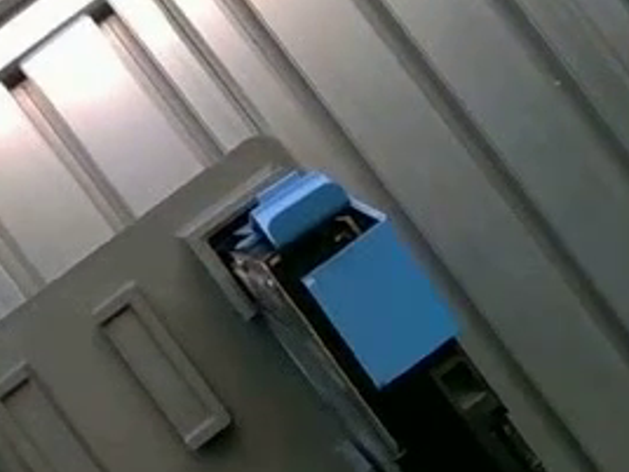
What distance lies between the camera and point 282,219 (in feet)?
0.569

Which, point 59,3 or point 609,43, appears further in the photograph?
point 609,43

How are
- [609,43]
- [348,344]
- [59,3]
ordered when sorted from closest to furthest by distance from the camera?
[348,344]
[59,3]
[609,43]

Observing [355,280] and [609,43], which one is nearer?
[355,280]

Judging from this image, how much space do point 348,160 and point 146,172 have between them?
0.240 feet

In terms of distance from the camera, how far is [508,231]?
0.348m

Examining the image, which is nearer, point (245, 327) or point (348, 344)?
point (348, 344)

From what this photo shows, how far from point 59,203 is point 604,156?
19.9cm

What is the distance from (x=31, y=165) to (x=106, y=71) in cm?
4.3

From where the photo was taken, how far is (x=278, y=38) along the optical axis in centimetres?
33.4

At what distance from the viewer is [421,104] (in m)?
0.343

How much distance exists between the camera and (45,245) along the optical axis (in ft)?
1.064

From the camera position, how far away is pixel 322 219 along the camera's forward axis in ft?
0.589

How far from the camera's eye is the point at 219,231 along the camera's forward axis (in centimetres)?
28.9

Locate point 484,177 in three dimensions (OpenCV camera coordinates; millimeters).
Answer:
(61, -22, 349)

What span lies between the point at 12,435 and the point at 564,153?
0.725 feet

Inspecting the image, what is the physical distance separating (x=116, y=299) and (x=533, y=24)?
0.181 metres

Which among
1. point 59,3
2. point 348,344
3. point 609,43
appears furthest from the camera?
point 609,43

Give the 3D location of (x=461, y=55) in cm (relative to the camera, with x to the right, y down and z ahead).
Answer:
(5.3, -6.6, 34.6)

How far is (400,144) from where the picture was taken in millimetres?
343

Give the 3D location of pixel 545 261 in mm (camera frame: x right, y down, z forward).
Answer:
(83, 9, 351)

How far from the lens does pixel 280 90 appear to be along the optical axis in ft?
1.103

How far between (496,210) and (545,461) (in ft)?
0.307
